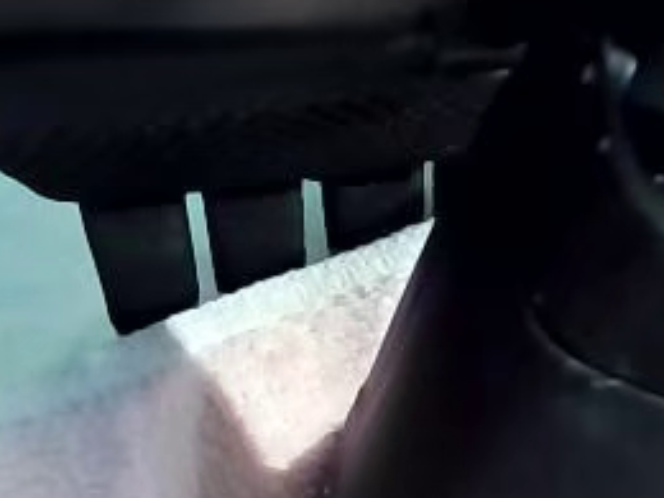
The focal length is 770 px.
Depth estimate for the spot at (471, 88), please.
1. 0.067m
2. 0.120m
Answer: 1
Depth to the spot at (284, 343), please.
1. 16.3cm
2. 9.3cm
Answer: 2
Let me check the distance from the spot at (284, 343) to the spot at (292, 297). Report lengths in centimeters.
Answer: 0.6cm.
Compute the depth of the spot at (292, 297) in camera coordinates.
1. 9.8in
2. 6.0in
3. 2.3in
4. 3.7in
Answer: 4
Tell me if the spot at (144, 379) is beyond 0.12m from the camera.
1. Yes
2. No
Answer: 2
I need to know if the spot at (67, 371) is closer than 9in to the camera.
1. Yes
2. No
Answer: 1
